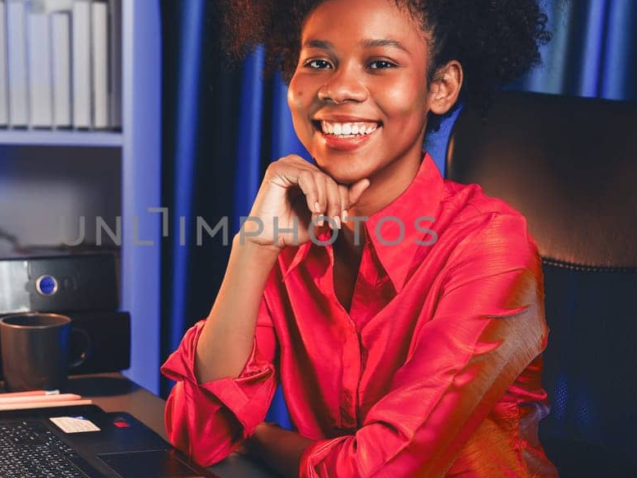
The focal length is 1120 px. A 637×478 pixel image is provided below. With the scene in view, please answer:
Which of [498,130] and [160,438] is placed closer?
[160,438]

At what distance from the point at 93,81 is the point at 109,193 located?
13.6 inches

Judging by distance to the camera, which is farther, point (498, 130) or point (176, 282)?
point (176, 282)

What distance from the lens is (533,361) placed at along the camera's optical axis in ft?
4.43

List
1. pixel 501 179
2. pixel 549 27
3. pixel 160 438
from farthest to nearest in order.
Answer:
pixel 549 27 > pixel 501 179 > pixel 160 438

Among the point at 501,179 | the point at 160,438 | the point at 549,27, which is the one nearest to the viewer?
the point at 160,438

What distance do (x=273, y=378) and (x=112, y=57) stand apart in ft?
3.65

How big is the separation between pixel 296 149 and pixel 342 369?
0.98m

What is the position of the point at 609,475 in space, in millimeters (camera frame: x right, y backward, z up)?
(357, -1414, -290)

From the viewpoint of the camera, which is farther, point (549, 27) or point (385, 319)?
point (549, 27)

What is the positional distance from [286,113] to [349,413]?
1.01 metres

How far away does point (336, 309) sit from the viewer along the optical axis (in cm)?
136

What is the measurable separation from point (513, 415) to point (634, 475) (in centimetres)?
20

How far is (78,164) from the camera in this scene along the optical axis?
2521 mm

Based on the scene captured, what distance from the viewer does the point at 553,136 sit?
1494mm

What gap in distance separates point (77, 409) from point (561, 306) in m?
0.63

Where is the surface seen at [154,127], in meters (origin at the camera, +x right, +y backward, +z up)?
(-0.35, -2.40, 0.24)

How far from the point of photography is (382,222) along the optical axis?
1.35 metres

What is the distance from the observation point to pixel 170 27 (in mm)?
2279

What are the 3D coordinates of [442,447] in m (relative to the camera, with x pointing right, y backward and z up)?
(0.13, -1.16, -0.21)

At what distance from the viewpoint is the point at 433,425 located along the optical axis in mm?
1151

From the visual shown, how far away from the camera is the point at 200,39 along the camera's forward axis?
2.24 meters

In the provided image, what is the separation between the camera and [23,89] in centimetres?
227
